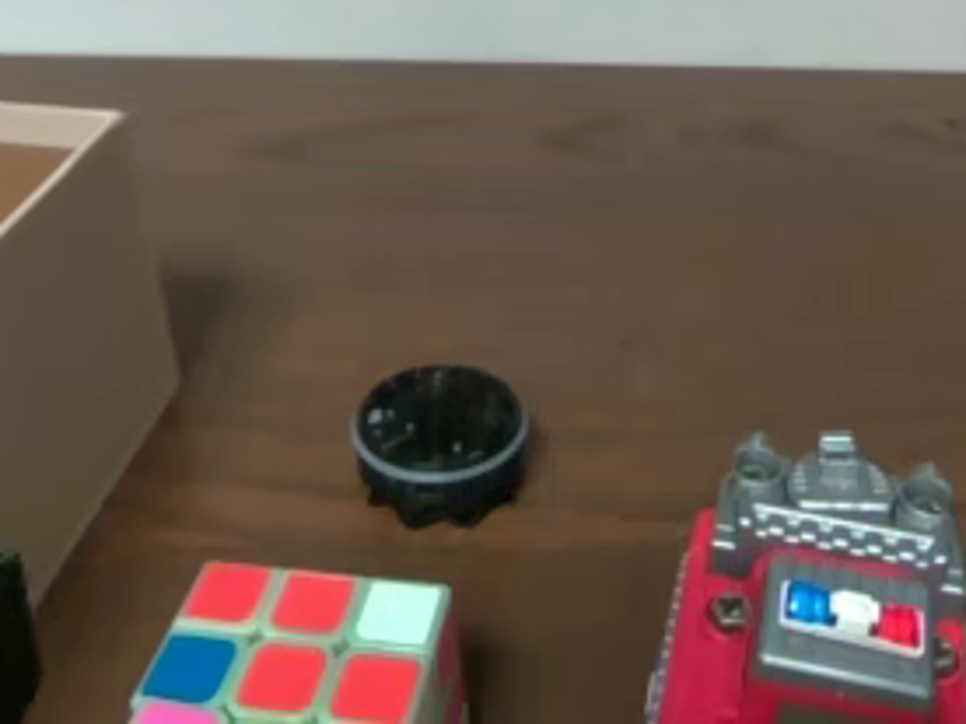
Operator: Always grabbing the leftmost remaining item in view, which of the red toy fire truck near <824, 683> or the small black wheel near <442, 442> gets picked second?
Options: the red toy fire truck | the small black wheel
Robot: the red toy fire truck
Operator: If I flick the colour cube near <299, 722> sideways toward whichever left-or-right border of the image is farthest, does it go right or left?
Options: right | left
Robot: right
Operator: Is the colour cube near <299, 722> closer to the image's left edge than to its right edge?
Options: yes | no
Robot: yes
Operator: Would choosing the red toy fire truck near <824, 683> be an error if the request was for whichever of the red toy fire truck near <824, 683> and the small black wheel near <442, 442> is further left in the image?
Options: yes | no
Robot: yes
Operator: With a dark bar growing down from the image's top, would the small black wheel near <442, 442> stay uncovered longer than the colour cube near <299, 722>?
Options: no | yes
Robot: no
